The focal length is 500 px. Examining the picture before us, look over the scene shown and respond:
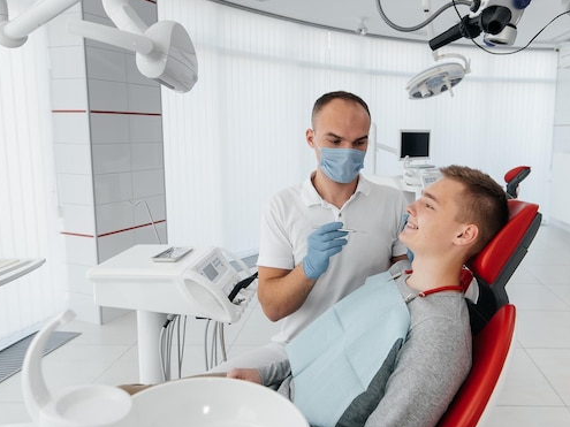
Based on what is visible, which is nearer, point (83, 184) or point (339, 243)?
point (339, 243)

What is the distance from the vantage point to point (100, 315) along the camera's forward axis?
3242 mm

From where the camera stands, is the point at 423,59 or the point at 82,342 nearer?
the point at 82,342

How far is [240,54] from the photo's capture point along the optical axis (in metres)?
4.68

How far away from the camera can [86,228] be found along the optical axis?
3.16 metres

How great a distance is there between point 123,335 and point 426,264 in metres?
2.36

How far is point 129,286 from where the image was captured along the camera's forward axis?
153cm

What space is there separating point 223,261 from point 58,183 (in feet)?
6.44

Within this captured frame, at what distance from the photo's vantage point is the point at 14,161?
2.94 metres

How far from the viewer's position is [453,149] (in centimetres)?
651

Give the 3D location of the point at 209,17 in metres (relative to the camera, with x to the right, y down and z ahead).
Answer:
(-0.65, -1.68, 4.33)

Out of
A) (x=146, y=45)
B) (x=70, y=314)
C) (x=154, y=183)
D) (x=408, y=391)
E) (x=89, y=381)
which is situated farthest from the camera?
(x=154, y=183)

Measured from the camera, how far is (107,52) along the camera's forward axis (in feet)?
10.2

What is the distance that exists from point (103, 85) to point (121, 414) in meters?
2.98

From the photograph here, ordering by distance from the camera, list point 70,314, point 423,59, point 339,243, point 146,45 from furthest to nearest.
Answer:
1. point 423,59
2. point 339,243
3. point 146,45
4. point 70,314

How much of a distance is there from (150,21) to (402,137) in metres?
2.50

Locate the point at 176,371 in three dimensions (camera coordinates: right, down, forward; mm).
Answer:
(-552, 807, 2559)

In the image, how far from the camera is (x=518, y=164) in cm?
666

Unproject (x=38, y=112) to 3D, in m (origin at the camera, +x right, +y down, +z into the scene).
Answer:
(-1.48, -0.61, 3.08)

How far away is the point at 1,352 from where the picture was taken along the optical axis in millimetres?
2867

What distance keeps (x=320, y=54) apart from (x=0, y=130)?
3.67 m

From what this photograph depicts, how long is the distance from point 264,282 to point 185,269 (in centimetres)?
24
